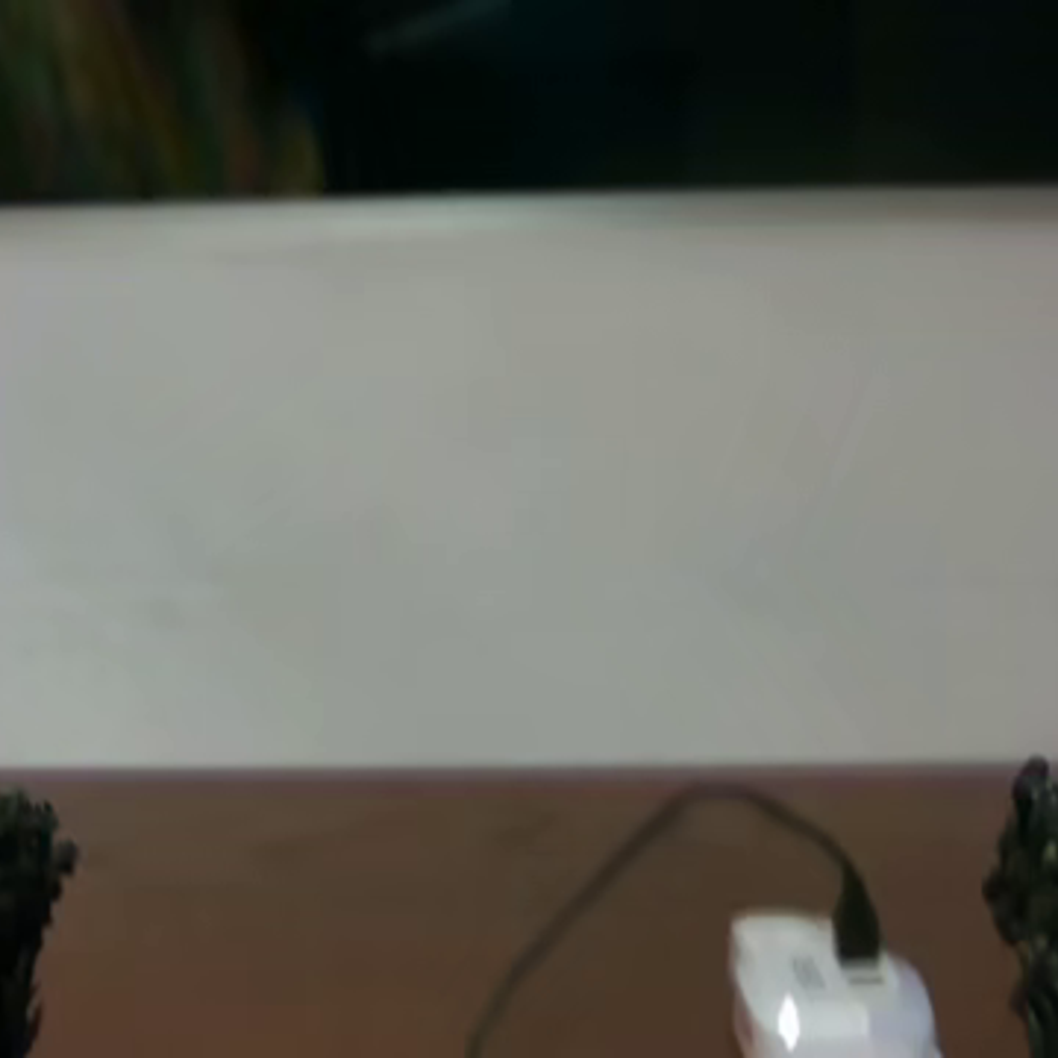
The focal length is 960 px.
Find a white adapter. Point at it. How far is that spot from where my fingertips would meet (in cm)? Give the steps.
Where the fingertips would meet: at (500, 875), depth ≈ 9.5 cm
White adapter: at (821, 1009), depth ≈ 34.7 cm
Forward = object depth - fingertip depth = 34.7 - 9.5 = 25.2 cm
Right of the fingertips ≈ 11.7 cm
Down from the fingertips ≈ 14.3 cm
Distance = √(forward² + right² + down²) = √(25.2² + 11.7² + 14.3²) = 31.2 cm
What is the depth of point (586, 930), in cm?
47.2
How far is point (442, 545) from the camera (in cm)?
62.3
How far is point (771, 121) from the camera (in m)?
0.621
